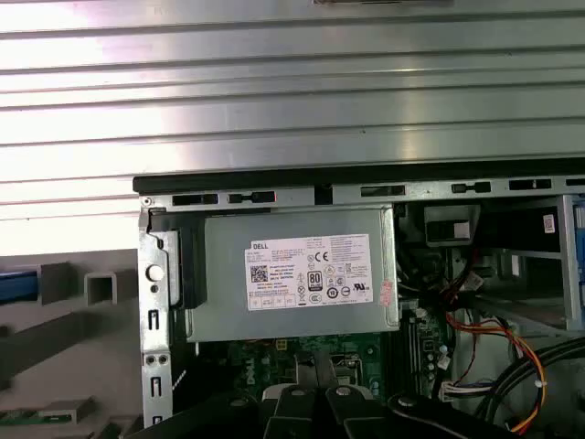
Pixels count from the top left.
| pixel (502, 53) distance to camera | 39.5 cm |
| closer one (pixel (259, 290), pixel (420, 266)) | pixel (259, 290) |
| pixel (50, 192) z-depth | 37.8 cm |
